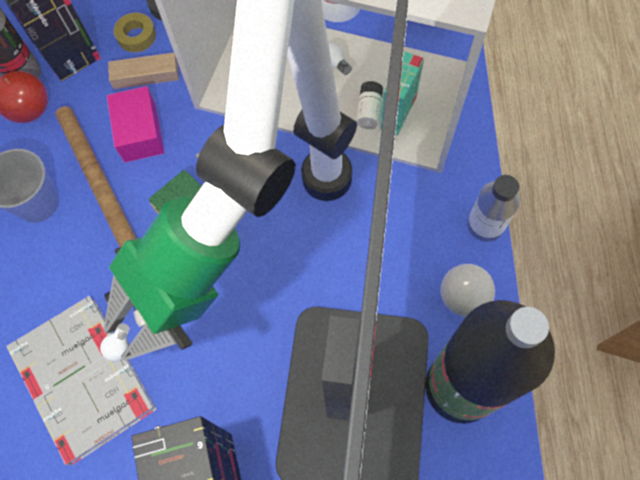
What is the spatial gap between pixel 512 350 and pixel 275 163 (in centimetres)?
24.8

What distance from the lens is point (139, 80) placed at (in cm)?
96.9

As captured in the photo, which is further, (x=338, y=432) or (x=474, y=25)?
(x=338, y=432)

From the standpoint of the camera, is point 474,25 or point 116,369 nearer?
point 474,25

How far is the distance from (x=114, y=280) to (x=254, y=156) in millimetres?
220

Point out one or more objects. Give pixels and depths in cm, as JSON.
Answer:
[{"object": "battery", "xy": [369, 105], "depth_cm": 90.8}, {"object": "ball", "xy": [466, 288], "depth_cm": 78.1}]

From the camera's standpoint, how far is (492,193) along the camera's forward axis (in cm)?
78.2

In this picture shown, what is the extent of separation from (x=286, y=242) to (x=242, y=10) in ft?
1.488

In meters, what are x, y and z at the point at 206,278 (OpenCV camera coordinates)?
(-0.095, 0.032, 0.541)

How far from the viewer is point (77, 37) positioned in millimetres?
940

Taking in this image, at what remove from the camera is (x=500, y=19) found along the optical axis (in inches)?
81.59

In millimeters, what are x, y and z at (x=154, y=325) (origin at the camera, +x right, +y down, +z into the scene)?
(-143, 74, 557)

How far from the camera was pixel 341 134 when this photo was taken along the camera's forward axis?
0.755 m

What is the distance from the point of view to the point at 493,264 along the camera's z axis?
860 millimetres

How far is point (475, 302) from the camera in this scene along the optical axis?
2.565 ft

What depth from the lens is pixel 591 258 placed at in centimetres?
176.6

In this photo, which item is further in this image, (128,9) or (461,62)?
(128,9)

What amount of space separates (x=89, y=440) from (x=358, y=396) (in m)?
0.528
